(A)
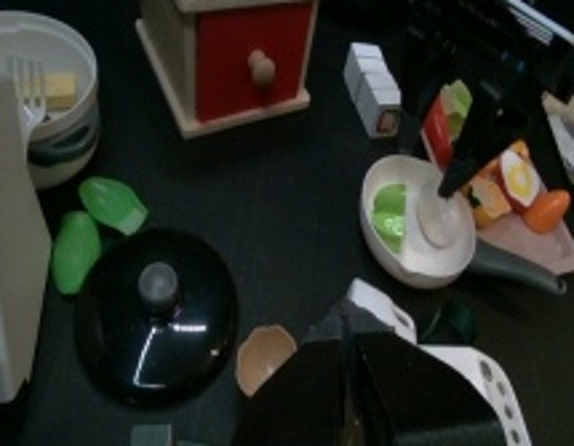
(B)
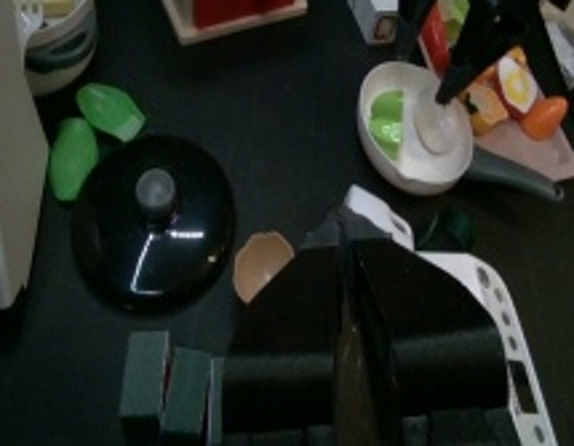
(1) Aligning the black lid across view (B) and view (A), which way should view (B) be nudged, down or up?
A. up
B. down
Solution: B
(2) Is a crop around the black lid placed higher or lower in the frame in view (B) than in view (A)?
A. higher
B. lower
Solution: A
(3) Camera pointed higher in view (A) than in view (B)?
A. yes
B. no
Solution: A
